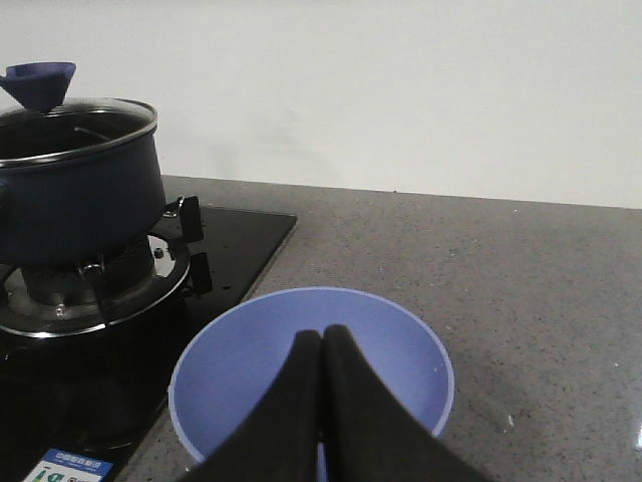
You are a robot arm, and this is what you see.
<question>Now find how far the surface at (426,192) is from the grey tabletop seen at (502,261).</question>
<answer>17.5 cm</answer>
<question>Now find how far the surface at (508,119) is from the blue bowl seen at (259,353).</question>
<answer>41.2 cm</answer>
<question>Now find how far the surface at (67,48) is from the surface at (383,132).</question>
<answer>44.2 cm</answer>
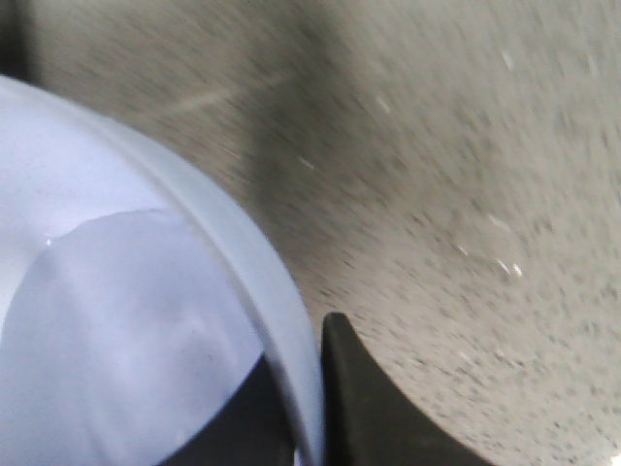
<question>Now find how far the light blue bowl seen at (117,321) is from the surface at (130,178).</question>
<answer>4.9 cm</answer>
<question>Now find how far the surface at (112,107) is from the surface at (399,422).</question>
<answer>24.0 cm</answer>
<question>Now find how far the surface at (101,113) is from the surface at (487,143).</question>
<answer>19.8 cm</answer>
